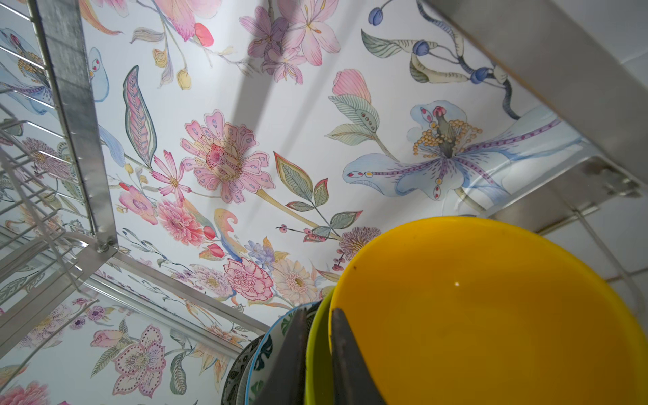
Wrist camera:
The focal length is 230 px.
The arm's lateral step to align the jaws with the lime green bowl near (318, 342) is 0.2 centimetres right.
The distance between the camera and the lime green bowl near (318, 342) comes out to 8.8 centimetres.
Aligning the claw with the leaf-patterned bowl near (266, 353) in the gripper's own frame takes 3.8 centimetres left and 10.5 centimetres down.
